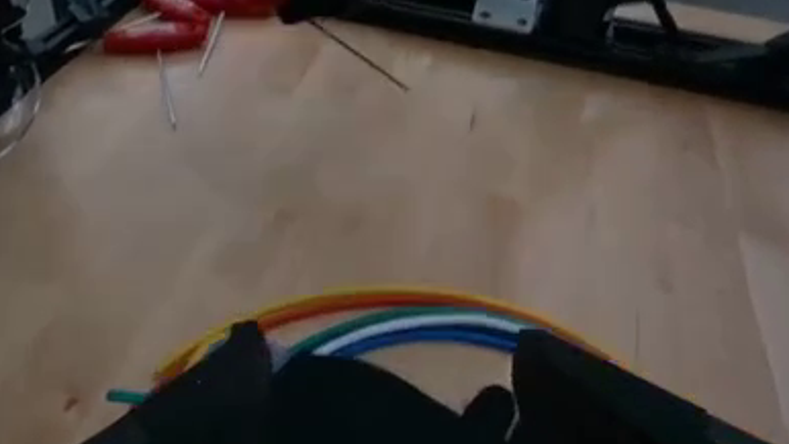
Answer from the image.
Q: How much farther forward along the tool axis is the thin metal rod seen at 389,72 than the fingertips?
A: Approximately 43.5 cm.
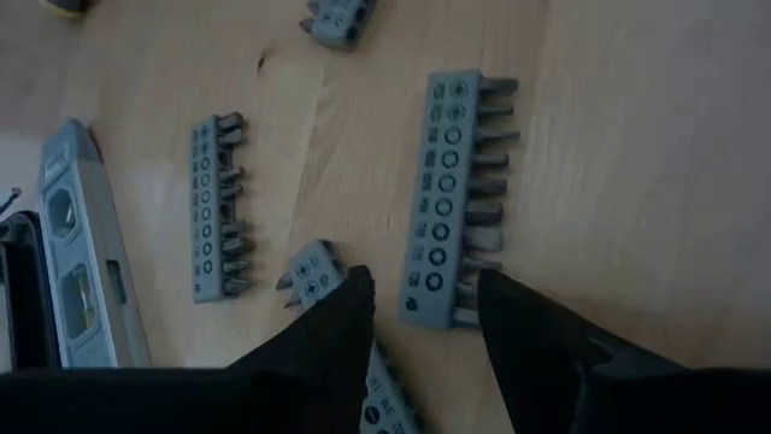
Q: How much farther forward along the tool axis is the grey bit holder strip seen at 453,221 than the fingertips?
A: Approximately 2.0 cm.
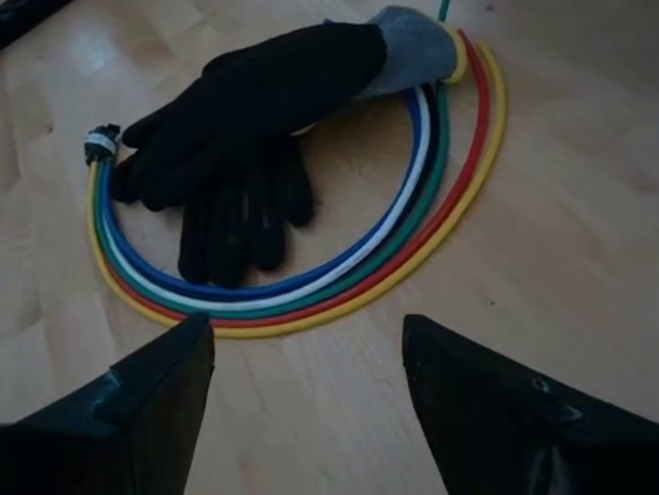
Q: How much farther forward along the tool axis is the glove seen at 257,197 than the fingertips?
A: Approximately 15.9 cm.
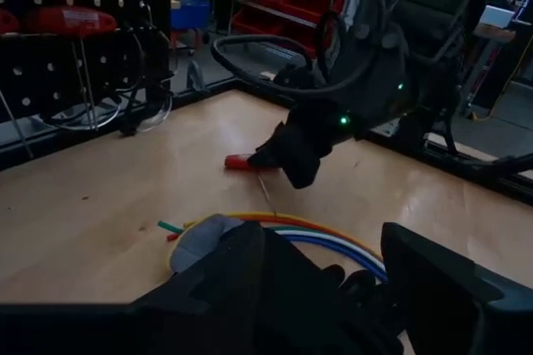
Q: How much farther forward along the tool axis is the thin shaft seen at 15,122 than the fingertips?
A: Approximately 22.9 cm.
